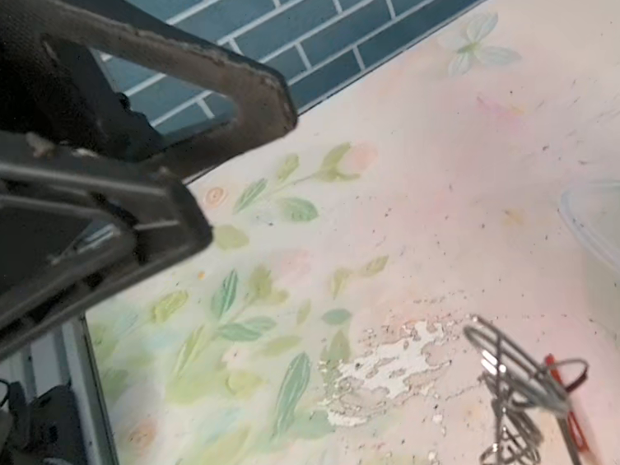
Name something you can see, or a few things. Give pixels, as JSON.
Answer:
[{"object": "keyring", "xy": [511, 392]}]

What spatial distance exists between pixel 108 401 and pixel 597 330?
419mm

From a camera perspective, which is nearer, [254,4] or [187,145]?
[187,145]

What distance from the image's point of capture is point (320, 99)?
755 millimetres

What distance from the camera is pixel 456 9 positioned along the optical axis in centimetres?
74.5

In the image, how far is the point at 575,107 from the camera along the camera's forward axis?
1.709 ft

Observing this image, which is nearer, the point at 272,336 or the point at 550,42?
the point at 272,336

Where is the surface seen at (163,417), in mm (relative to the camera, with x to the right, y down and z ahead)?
(-109, 142, 524)

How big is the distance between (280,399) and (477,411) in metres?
0.16

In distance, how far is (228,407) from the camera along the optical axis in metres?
0.50

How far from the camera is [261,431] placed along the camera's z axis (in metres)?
0.47

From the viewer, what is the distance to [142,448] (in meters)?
0.52

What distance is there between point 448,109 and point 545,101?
107mm

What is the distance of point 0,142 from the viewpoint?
0.410 feet

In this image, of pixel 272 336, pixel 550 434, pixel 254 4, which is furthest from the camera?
pixel 254 4

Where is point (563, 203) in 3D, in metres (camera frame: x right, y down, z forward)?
(0.226, -0.024, 0.463)

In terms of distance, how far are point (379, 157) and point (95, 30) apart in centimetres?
46.2

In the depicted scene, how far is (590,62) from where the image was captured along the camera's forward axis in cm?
54.5
